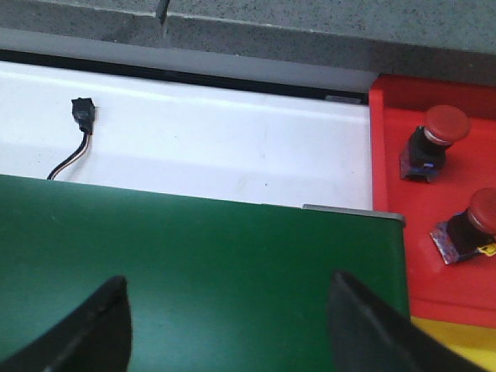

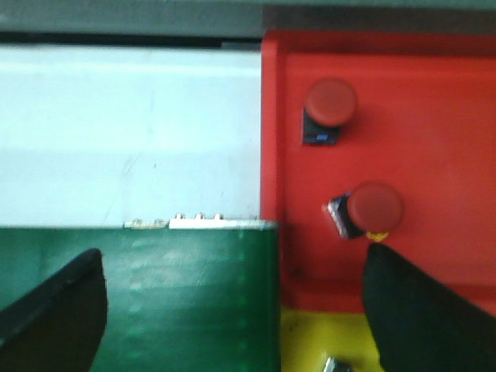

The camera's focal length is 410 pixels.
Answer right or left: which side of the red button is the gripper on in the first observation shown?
left

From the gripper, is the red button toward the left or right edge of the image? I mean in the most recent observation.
right

